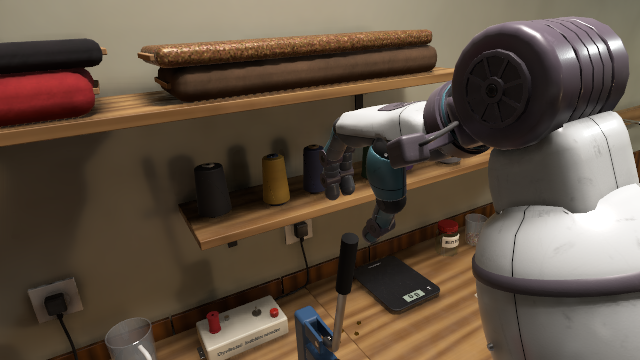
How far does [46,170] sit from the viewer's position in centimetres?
78.2

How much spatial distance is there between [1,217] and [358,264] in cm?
90.6

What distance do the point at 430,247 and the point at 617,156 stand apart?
1.134 m

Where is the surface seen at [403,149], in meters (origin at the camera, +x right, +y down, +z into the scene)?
(0.050, -0.018, 0.241)

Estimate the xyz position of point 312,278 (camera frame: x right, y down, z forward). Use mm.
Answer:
(-22, 293, 1183)

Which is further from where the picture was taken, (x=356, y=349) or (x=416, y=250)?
(x=416, y=250)

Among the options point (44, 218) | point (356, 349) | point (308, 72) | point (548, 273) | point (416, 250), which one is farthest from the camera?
point (416, 250)

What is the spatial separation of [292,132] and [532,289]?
0.835m

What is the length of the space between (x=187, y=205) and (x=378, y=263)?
61.1 cm

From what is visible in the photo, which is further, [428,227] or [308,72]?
[428,227]

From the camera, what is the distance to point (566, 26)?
0.242m

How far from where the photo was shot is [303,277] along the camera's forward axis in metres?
1.165

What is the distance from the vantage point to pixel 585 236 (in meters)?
0.223

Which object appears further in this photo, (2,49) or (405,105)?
(2,49)

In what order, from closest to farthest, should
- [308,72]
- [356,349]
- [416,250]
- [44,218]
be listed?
[308,72], [44,218], [356,349], [416,250]

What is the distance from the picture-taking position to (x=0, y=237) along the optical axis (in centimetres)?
77.7

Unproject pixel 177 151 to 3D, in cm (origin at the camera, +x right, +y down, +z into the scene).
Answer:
(-32.0, -6.4, 89.5)

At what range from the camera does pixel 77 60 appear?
565mm

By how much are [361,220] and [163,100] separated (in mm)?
710

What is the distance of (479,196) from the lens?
1.483m

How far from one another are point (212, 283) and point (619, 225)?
0.962 meters

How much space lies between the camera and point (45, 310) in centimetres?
84.7

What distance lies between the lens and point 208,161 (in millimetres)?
937
